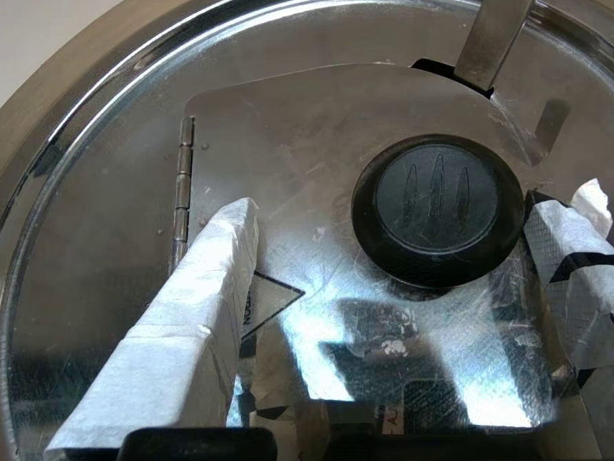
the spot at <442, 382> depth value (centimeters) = 8
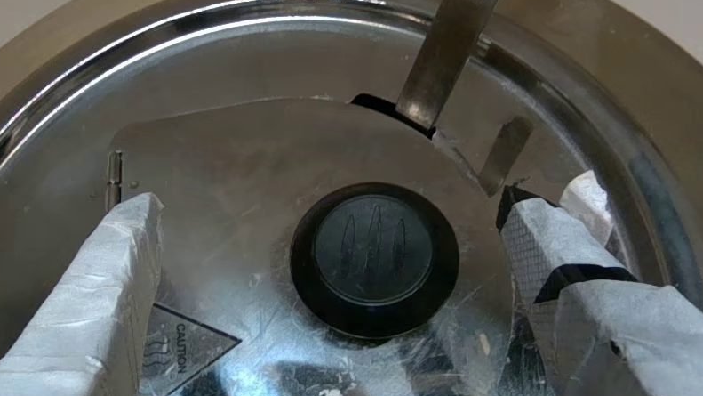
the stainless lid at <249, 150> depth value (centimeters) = 17
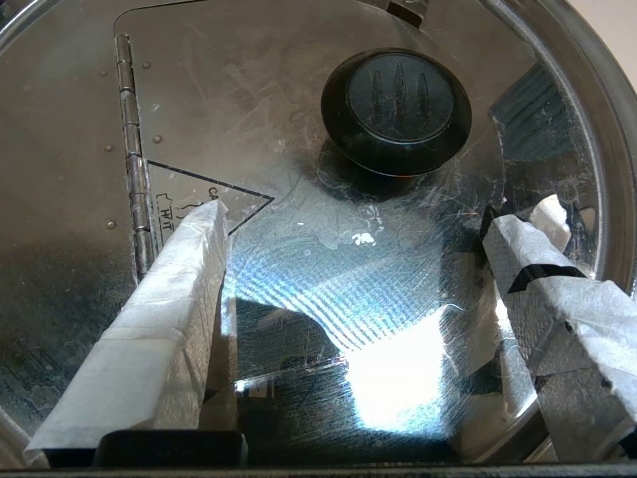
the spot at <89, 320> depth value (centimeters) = 9
